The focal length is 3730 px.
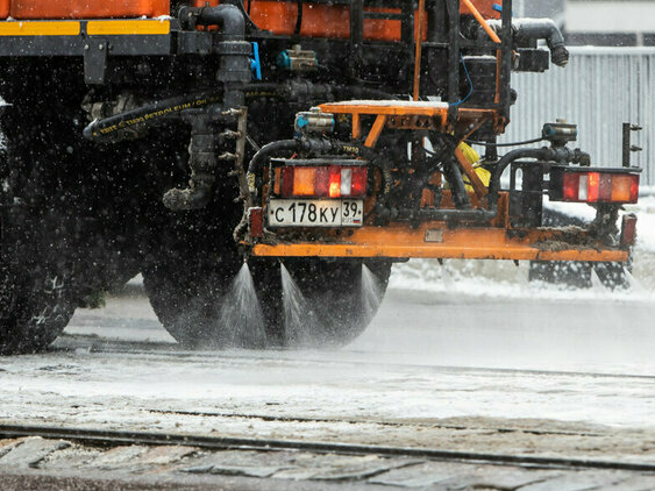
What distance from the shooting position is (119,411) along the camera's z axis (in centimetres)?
1415

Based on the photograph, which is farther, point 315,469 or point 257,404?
point 257,404

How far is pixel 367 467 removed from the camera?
1160cm

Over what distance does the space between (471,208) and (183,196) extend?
1817mm

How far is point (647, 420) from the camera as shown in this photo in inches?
520

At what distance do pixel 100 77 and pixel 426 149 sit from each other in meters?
2.01

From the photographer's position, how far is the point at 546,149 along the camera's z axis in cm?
1918

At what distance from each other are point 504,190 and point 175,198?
6.75 feet

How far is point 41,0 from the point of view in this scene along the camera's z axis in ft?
59.3

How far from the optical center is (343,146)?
17561 millimetres

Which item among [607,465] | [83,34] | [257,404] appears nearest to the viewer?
[607,465]

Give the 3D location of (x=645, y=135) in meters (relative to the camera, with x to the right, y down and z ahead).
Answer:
(2.95, -1.02, 34.61)

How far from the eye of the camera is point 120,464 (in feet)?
39.6

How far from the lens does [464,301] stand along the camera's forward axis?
2773cm

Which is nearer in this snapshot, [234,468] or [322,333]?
[234,468]

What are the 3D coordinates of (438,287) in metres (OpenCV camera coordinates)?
(0.88, 0.34, 29.86)

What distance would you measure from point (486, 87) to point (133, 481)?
23.7ft

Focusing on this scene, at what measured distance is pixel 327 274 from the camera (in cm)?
2064

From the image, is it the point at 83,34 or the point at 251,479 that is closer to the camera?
the point at 251,479

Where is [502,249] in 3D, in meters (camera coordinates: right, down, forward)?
(0.84, 0.02, 17.93)

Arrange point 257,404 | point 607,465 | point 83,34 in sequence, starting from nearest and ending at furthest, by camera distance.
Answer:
1. point 607,465
2. point 257,404
3. point 83,34

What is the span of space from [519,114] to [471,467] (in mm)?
25319

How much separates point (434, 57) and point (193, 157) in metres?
1.88
